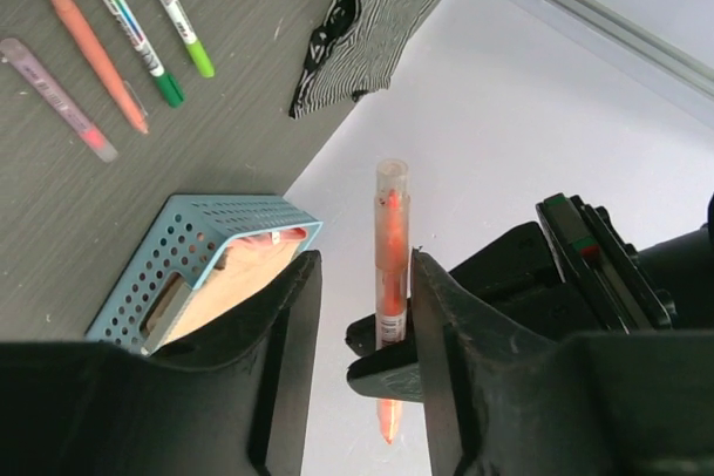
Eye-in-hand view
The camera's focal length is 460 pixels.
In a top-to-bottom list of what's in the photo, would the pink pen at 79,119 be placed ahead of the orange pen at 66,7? no
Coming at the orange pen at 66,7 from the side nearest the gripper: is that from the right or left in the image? right
